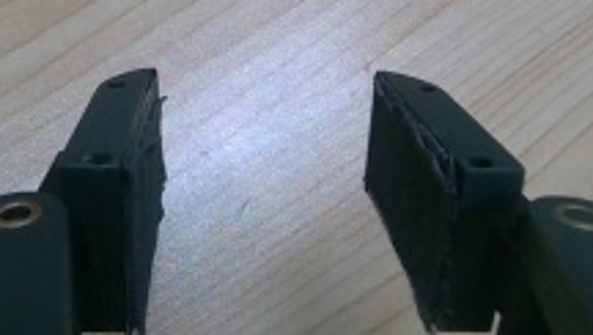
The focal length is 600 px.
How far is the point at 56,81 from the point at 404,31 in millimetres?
90

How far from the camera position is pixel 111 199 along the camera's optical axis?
2.92 inches

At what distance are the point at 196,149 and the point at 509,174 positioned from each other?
0.071 meters

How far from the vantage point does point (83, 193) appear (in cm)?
7.4

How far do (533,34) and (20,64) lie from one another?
136 millimetres

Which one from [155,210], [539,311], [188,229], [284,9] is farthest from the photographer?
[284,9]

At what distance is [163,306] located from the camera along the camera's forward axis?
11.5 cm

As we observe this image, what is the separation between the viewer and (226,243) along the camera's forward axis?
4.86 inches

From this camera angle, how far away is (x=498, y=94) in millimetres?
159

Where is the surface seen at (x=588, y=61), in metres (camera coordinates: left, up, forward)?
(-0.080, 0.030, 0.173)

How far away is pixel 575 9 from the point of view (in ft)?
0.593

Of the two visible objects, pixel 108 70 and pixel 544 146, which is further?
pixel 544 146

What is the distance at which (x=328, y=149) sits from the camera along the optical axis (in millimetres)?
139

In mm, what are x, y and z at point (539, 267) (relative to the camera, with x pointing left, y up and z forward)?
(-28, -11, 73)

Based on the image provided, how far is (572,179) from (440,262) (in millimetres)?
85

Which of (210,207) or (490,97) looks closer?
(210,207)

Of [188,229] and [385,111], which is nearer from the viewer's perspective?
[385,111]

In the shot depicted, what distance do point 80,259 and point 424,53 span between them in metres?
0.110

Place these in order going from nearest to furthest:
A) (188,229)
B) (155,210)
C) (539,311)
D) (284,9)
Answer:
(539,311) → (155,210) → (188,229) → (284,9)

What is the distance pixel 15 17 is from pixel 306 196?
0.258ft

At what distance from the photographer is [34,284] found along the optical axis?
60 mm

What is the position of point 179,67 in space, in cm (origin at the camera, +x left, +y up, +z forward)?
(2.8, 2.4, 13.7)

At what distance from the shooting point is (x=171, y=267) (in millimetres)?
118
